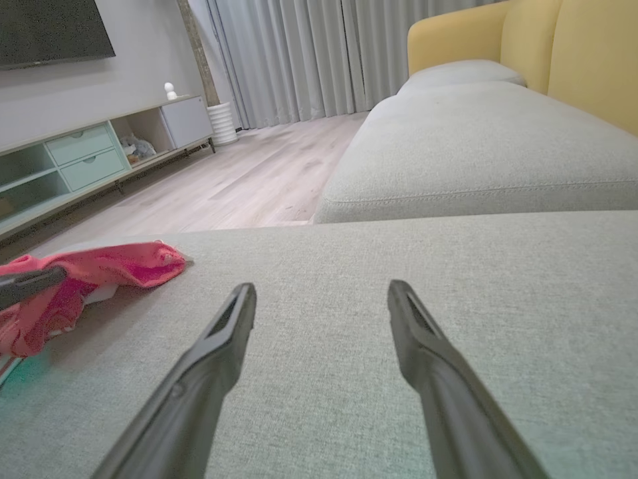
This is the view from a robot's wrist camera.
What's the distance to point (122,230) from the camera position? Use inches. 65.0in
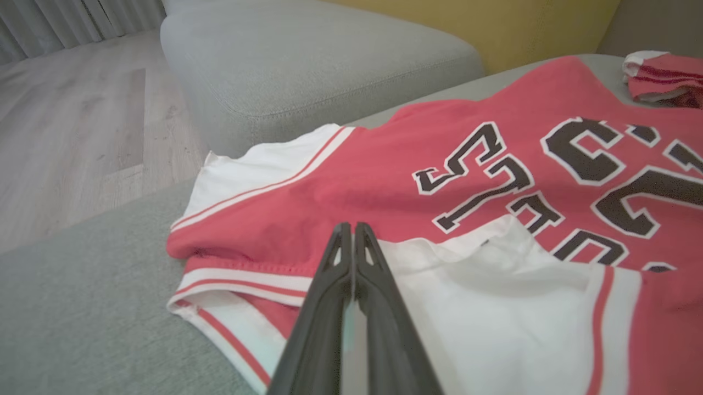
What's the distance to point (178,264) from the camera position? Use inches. 6.0in
